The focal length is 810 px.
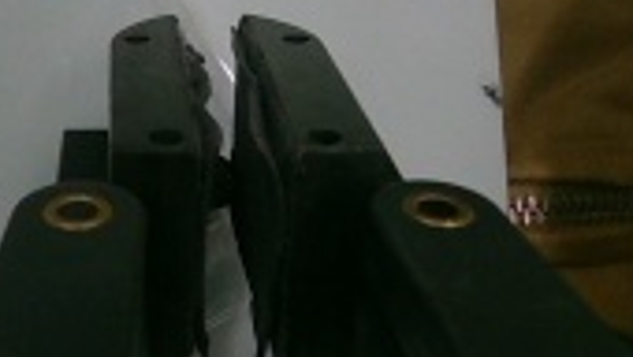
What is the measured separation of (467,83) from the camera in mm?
136

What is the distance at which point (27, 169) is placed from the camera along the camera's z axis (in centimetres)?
10.9

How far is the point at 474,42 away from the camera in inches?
5.49

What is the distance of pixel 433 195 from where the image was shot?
8.0cm

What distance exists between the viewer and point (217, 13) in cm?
12.7

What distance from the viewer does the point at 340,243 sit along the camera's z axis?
0.083m

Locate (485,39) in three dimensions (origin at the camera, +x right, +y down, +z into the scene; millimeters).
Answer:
(27, -23, 140)

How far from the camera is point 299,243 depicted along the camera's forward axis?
82 millimetres

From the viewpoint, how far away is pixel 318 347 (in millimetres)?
87

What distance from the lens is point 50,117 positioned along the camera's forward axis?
0.113 m
